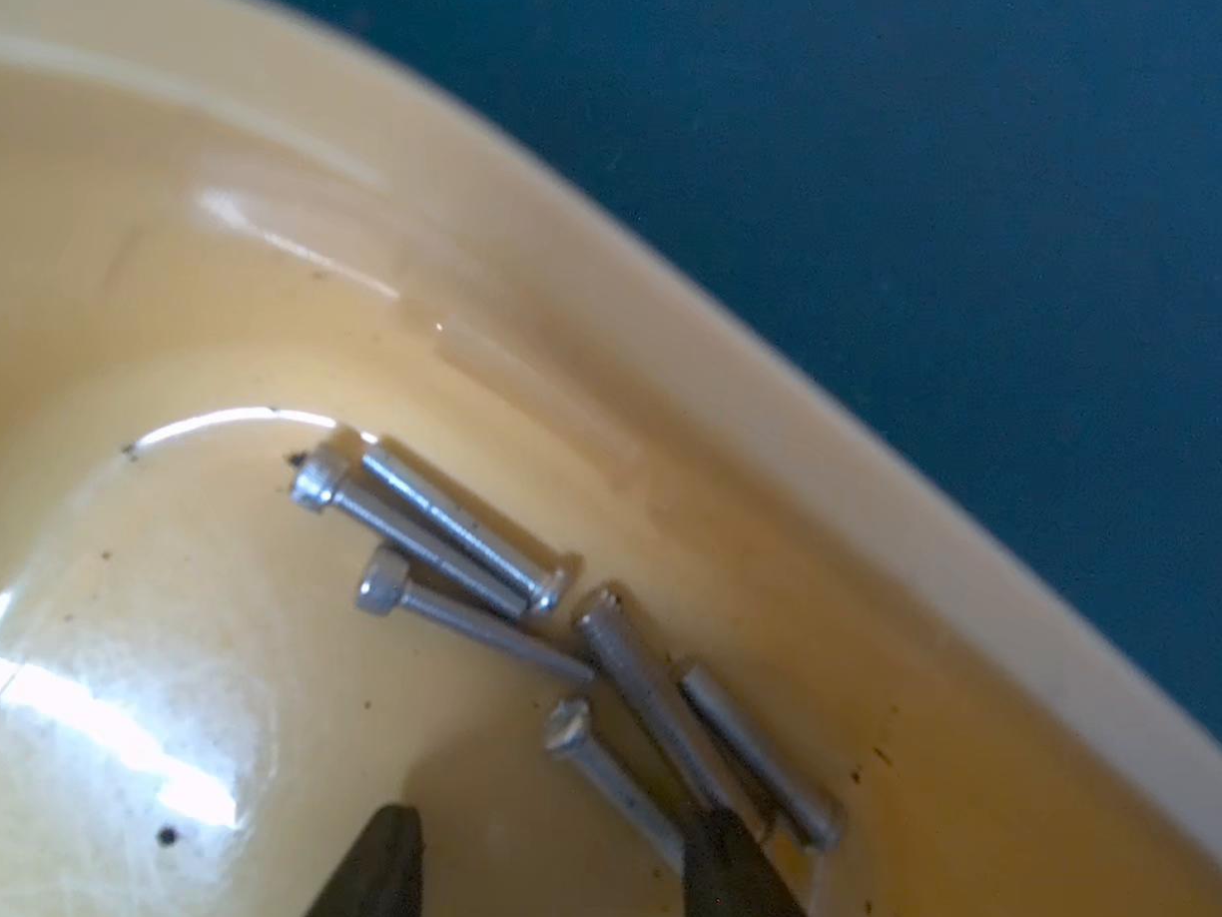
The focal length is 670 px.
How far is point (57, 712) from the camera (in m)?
0.091
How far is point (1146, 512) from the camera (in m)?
0.127
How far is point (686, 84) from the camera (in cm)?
10.9
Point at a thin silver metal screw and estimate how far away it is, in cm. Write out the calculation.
Pixel: (576, 745)
Edge pixels: (554, 708), (660, 859)
Size in pixels = sqrt((660 - 554)**2 + (859 - 708)**2) = 184 px
Physical size ~ 2.8 cm
Distance = focal length * physical size / size in pixels = 670 * 2.8 / 184 = 10.2 cm
